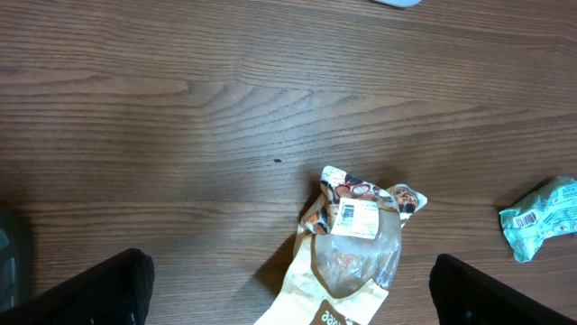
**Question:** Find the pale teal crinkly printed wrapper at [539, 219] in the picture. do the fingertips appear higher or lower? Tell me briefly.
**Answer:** The fingertips are lower in the picture.

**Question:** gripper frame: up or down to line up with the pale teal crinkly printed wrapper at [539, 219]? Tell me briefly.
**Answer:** It's down in the gripper's frame.

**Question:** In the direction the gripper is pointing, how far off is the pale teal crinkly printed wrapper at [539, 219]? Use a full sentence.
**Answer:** Along the tool axis, the pale teal crinkly printed wrapper at [539, 219] sits beyond the tool tip by 23.5 cm.

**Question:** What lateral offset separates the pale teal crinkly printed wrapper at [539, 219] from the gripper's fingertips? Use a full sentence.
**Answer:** The sideways correction needed to align the end effector with the pale teal crinkly printed wrapper at [539, 219] is 32.4 cm right.

